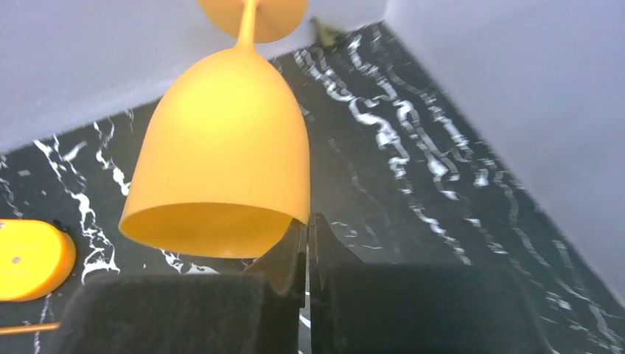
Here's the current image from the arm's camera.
How far from the camera would you say the surface at (441, 199) is? -> 12.3 inches
Depth of the surface at (459, 29) from the viewer? -> 12.7 inches
Say which is more distant from the camera: the surface at (357, 250) or the surface at (249, 233). -> the surface at (357, 250)
